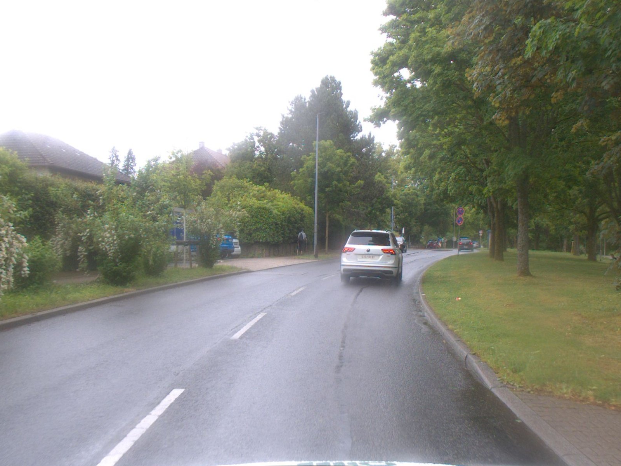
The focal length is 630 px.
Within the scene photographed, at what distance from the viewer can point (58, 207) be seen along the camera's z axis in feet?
58.5

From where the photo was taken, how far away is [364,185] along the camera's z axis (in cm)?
5002

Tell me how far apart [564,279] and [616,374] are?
41.1ft

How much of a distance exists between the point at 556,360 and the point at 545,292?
8667 millimetres

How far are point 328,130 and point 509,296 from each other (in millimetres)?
36041

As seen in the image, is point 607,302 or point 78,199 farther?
point 78,199

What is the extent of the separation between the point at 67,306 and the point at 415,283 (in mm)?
12331

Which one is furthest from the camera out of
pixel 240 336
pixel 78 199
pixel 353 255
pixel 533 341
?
pixel 353 255

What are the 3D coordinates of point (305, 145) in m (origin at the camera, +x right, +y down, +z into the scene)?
(-0.40, -6.56, 49.30)

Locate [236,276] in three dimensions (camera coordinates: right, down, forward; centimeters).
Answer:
(-252, 143, 2152)

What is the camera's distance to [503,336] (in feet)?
29.8

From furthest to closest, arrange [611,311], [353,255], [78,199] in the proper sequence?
[353,255] → [78,199] → [611,311]

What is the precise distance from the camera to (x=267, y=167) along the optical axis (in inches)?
2073

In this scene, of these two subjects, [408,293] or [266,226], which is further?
[266,226]

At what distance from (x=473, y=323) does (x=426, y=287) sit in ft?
22.9

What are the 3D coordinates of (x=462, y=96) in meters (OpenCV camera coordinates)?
(4.28, -3.69, 17.69)

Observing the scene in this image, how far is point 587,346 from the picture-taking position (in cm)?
790

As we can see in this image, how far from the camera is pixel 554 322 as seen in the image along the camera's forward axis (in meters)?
10.2

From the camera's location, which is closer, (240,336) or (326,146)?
(240,336)

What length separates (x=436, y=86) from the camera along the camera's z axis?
1628 centimetres

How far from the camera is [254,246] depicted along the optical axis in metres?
37.7

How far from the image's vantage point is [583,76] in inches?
348

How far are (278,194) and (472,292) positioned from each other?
97.0 feet
